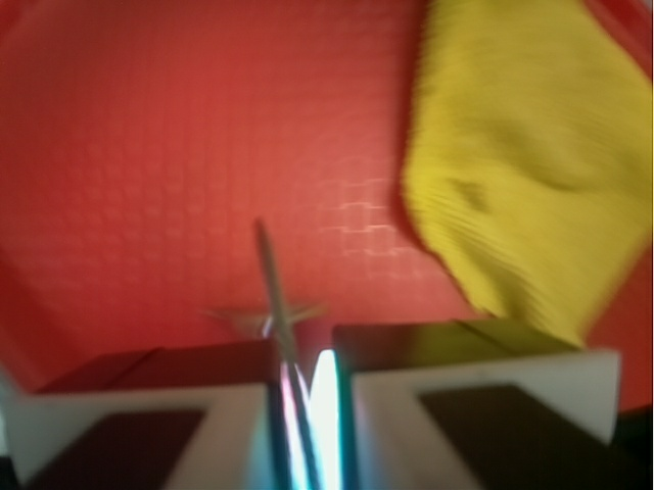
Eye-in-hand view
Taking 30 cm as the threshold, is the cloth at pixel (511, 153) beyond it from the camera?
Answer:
No
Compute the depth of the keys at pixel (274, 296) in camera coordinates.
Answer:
Approximately 12.8 cm
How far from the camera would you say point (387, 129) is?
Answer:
Approximately 13.1 cm
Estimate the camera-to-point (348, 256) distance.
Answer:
Approximately 12.9 cm
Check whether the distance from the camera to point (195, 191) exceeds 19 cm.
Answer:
No
